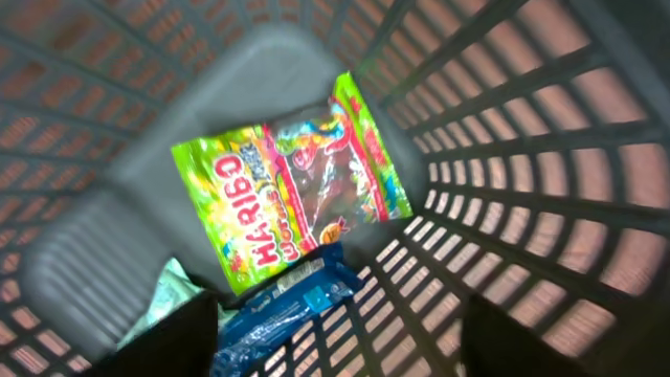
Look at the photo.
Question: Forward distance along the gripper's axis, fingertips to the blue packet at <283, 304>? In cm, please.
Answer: 15.3 cm

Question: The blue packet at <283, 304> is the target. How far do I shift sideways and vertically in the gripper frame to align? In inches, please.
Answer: Left: 1.8 in, down: 5.9 in

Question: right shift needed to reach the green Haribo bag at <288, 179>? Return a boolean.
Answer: False

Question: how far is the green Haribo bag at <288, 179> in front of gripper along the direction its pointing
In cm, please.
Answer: 21.3 cm

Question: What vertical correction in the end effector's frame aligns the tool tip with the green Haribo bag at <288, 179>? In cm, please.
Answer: Down: 5.7 cm

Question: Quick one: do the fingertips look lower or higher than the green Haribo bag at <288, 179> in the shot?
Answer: Lower

